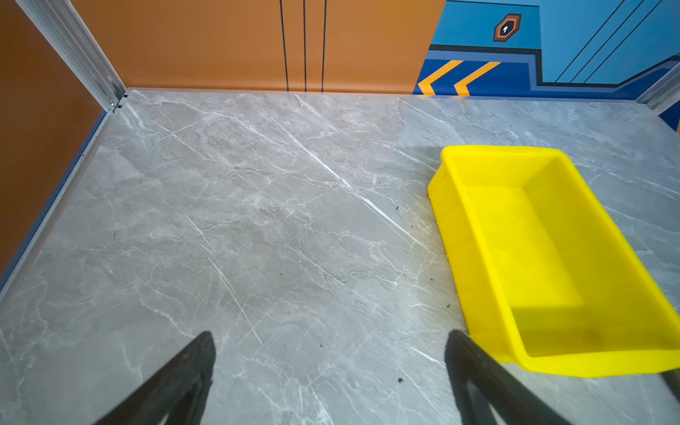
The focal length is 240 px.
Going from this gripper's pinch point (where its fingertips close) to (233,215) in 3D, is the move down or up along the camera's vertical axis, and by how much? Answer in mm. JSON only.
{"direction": "up", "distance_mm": 42}

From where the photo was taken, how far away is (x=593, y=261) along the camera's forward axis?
29.3 cm

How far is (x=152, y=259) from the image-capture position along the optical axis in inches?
11.46

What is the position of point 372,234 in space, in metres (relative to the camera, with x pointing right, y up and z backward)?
(0.051, -0.033, -0.331)

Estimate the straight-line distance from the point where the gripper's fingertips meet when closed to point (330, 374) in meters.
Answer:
0.188

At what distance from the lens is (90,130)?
409 mm

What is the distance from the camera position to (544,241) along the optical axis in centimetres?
34.3

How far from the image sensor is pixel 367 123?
17.59 inches

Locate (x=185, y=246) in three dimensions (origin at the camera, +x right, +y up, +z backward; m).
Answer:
(-0.191, -0.045, -0.302)

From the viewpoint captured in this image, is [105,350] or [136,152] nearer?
[105,350]

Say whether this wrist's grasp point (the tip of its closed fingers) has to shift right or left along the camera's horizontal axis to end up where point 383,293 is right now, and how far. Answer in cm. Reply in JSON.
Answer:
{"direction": "right", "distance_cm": 5.9}

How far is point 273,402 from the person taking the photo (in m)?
0.232

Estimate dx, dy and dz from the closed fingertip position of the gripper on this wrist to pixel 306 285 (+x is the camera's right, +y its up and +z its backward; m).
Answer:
(-0.036, -0.037, -0.195)

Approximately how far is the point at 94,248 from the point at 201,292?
0.489ft

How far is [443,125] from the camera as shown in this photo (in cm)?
45.8

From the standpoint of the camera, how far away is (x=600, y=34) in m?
0.447

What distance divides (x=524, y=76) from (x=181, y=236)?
69.6 centimetres

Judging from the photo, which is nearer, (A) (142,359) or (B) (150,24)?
(A) (142,359)

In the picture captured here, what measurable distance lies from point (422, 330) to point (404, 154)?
0.261 m

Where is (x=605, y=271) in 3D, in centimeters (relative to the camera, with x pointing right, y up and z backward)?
(32.0, -6.9, -28.0)

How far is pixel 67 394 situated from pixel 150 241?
0.149 m

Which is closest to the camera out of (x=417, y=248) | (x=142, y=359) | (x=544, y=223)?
(x=142, y=359)

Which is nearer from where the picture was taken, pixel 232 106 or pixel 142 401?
pixel 142 401

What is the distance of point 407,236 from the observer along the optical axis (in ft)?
1.094

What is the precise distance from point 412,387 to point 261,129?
40.7 cm

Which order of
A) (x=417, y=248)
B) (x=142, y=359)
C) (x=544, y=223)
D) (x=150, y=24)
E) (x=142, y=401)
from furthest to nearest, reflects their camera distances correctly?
1. (x=150, y=24)
2. (x=544, y=223)
3. (x=417, y=248)
4. (x=142, y=359)
5. (x=142, y=401)

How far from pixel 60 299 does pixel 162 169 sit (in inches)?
7.24
